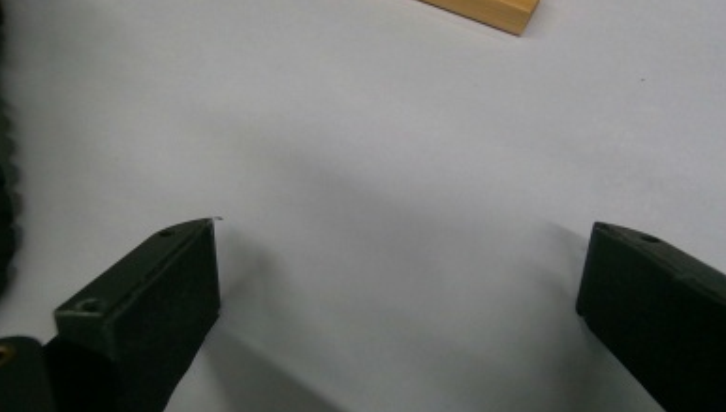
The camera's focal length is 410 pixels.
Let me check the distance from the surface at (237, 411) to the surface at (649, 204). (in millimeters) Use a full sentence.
The distance separating the surface at (237, 411) and the surface at (649, 204) is roughly 128 millimeters.

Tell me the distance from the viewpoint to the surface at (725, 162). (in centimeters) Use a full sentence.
From where the picture was taken, the surface at (725, 162) is about 12.9 centimeters away.

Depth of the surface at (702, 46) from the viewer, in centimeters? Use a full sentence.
The distance from the camera to the surface at (702, 46) is 15.2 centimeters.

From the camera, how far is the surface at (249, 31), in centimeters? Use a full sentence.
Seen from the camera, the surface at (249, 31) lies at a depth of 15.3 centimeters.

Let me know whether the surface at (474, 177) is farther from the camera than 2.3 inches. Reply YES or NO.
YES.

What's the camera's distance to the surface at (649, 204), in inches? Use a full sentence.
In camera coordinates, the surface at (649, 204) has a depth of 4.8 inches.

